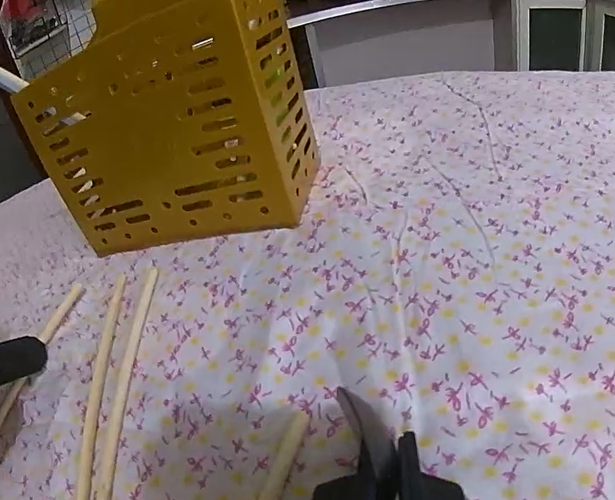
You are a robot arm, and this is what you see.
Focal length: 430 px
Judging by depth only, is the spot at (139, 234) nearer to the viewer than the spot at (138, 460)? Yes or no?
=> no
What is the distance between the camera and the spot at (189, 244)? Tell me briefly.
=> 243 mm, roughly.
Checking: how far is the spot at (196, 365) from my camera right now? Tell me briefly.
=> Around 172 mm.
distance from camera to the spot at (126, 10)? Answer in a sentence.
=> It's 232 mm away.
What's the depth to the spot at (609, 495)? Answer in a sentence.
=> It's about 86 mm away.
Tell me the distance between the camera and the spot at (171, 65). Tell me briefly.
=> 182 mm, roughly.
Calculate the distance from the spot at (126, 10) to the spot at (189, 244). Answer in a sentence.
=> My estimate is 165 mm.
